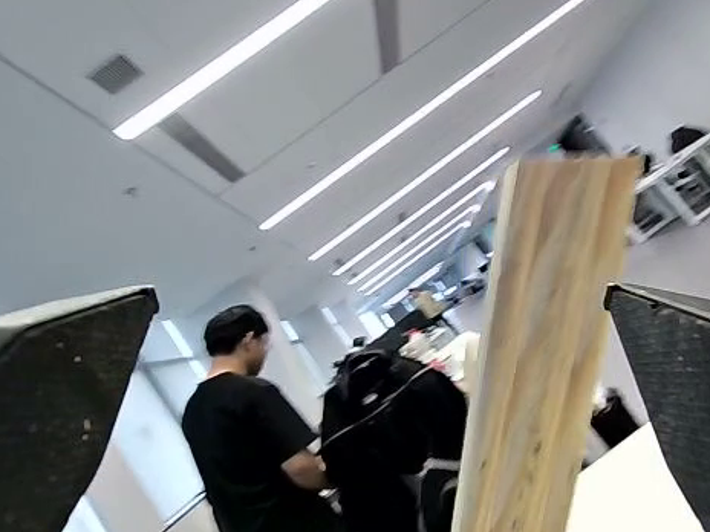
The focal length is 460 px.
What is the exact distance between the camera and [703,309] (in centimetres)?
6.7

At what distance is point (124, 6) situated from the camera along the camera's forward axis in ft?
6.09

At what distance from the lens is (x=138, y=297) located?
9.0cm

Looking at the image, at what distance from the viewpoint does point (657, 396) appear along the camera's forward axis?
81 mm

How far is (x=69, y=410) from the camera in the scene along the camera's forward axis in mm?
70

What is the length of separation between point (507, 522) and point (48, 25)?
7.206 ft

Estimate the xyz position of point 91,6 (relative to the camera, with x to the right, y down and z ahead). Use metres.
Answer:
(-0.984, -0.966, 1.788)

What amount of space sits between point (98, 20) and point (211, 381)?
1499 mm

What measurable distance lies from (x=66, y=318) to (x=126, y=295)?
1.9 cm

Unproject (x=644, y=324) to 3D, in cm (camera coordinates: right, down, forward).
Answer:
(4.9, 1.0, 7.7)

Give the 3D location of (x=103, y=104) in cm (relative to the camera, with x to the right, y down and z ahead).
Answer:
(-112.3, -72.0, 213.5)

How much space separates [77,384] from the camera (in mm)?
72

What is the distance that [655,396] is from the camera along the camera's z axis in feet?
0.27

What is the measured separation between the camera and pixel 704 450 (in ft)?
0.23

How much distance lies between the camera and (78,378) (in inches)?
2.83
